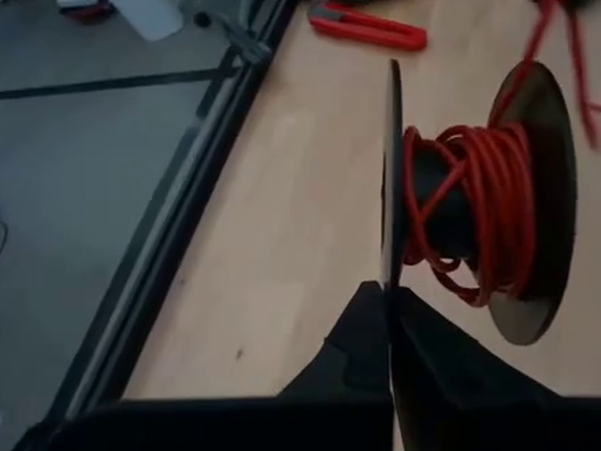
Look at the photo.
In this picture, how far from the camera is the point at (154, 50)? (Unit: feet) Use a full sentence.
The estimated depth of the point at (154, 50) from the camera is 7.6 feet.

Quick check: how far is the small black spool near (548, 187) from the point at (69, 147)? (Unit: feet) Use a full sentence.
The point at (69, 147) lies at a distance from the small black spool near (548, 187) of about 7.8 feet.

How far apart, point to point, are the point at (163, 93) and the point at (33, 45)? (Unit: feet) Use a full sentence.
A straight line from the point at (163, 93) to the point at (33, 45) would be 4.7 feet long.

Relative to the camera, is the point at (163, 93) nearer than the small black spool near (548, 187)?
no

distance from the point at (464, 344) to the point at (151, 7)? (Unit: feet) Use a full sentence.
The point at (464, 344) and the point at (151, 7) are 8.2 feet apart.

